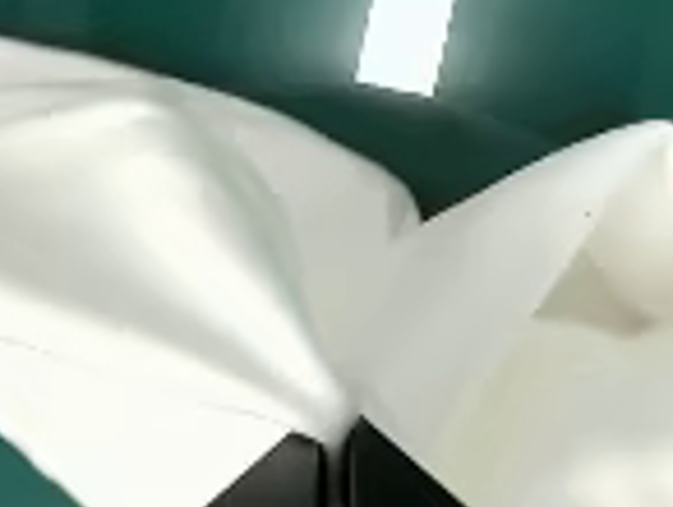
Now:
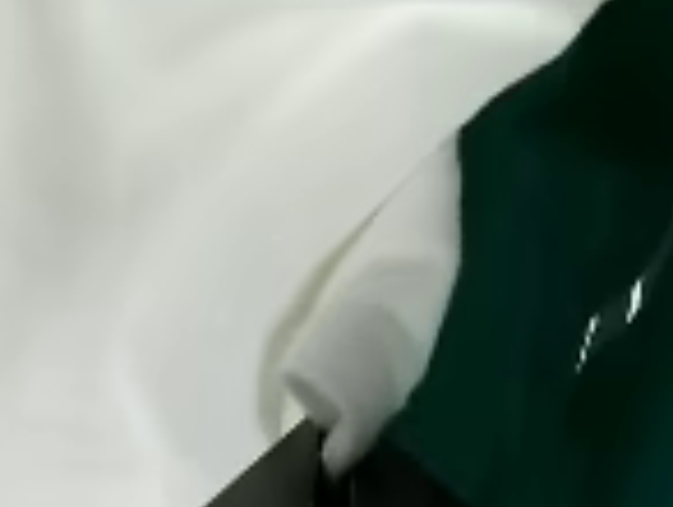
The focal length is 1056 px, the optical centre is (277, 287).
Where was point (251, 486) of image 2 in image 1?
on the gripper
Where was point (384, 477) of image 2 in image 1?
on the gripper
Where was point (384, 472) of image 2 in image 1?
on the gripper
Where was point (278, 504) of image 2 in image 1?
on the gripper
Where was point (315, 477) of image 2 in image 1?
on the gripper
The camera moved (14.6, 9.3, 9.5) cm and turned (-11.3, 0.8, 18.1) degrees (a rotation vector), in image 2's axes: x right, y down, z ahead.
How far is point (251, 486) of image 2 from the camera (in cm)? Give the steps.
Match in image 1: it moves with the camera, so can't triangulate
Depth ≈ 13.7 cm
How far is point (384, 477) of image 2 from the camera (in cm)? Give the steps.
Match in image 1: it moves with the camera, so can't triangulate
Depth ≈ 14.1 cm
